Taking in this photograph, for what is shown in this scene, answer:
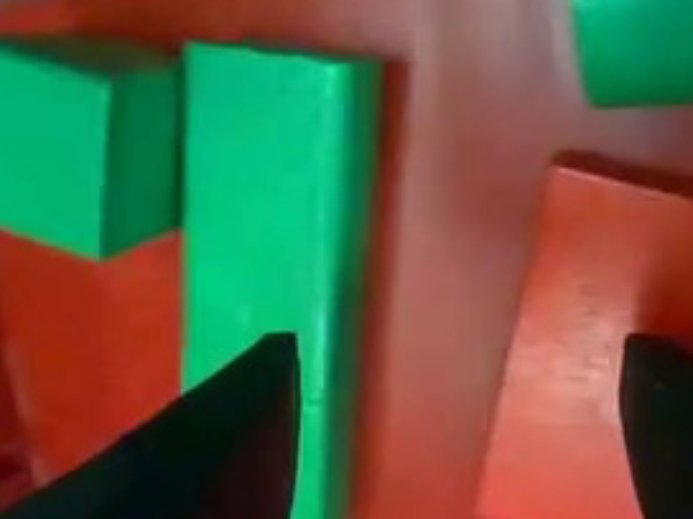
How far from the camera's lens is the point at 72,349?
0.187 metres

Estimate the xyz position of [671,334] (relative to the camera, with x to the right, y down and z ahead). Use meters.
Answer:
(0.049, 0.011, 0.122)

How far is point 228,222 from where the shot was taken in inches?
5.56

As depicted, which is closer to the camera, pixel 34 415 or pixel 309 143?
pixel 309 143

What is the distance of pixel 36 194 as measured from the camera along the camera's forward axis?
141 millimetres

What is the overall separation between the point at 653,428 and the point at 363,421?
80 millimetres

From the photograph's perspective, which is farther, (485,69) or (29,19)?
(29,19)

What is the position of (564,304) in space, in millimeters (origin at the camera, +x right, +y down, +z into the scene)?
(34, 7, 128)

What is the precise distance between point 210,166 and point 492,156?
0.154 ft

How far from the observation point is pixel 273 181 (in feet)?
0.445

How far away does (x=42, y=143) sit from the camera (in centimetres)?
13.8

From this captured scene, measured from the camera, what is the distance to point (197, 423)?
0.079m

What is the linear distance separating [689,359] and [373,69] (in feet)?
0.226

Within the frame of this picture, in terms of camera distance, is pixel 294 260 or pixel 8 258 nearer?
pixel 294 260

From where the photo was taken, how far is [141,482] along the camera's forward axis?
0.224 ft

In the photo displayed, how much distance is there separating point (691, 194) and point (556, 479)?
2.02 inches

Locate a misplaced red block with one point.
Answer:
[605,377]

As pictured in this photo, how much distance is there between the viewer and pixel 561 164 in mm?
129
